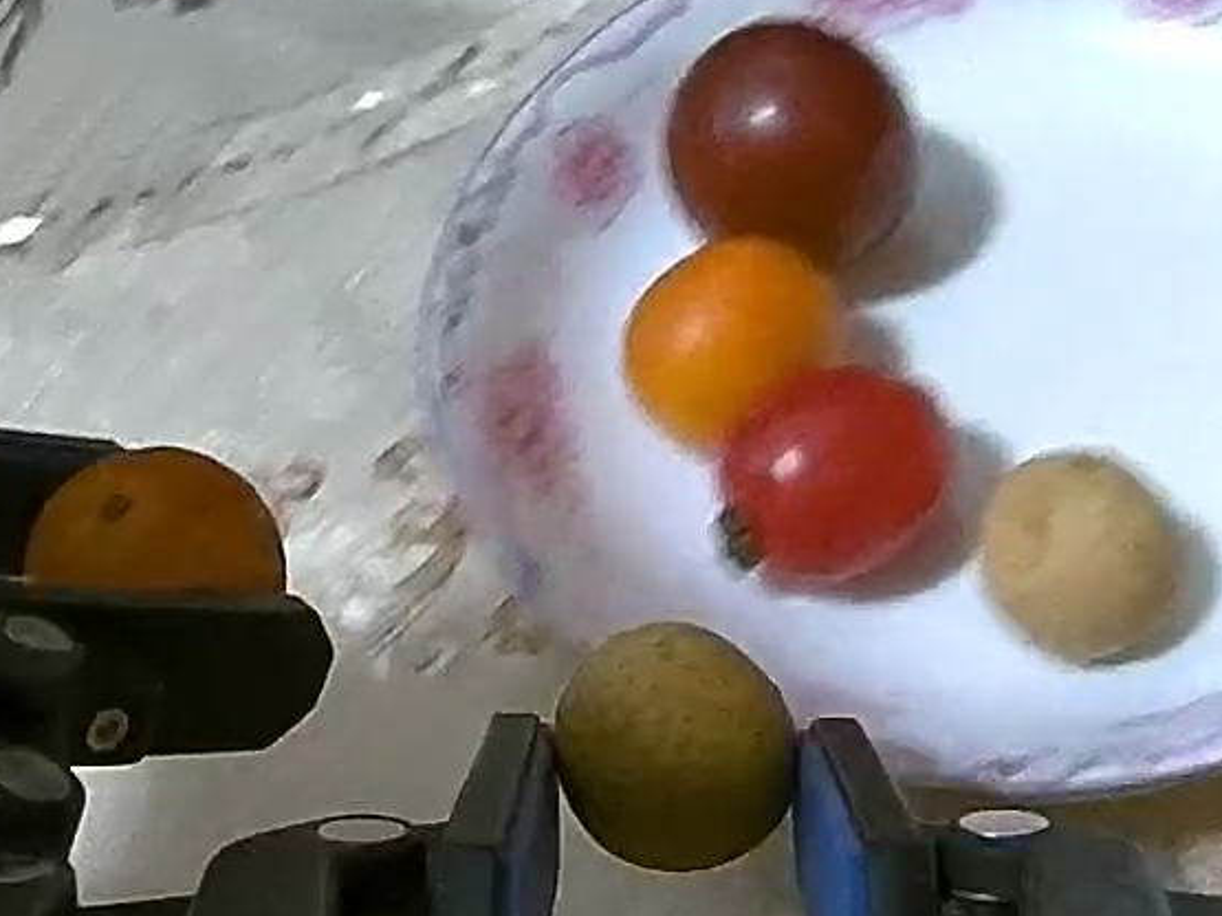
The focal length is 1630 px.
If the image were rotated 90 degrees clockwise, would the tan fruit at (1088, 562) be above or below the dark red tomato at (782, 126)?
Below

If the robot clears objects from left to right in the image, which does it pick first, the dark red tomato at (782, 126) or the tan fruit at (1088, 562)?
The dark red tomato

